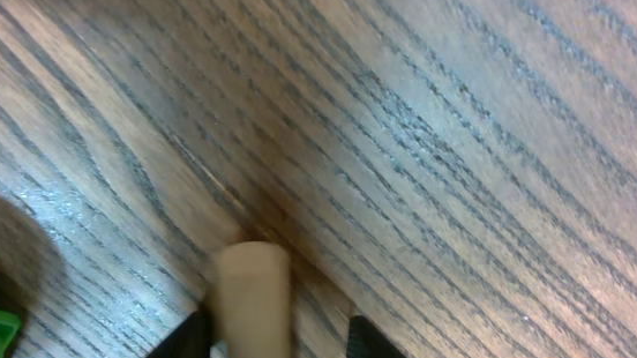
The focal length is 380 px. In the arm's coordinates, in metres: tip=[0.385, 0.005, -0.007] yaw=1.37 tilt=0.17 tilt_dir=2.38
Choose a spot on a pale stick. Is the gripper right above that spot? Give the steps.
Pale stick: pixel (253, 299)
Where the gripper would land: (276, 329)
Gap right in the image ≈ -0.005 m
Gap up in the image ≈ 0.011 m
Image right, in the arm's axes = (cos(yaw), sin(yaw)) = (cos(1.37), sin(1.37)) = (0.199, 0.980)
Image up, in the arm's axes = (-sin(yaw), cos(yaw)) = (-0.980, 0.199)
Move = gap right * image right + gap up * image up = -0.005 * (0.199, 0.980) + 0.011 * (-0.980, 0.199) = (-0.012, -0.003) m
New position = tip + move = (0.385, 0.005) + (-0.012, -0.003) = (0.373, 0.002) m
Length of the move = sqrt((-0.012)^2 + (-0.003)^2) = 0.012 m
Lined up (within 0.02 m)? 0.012 < 0.02, so yes
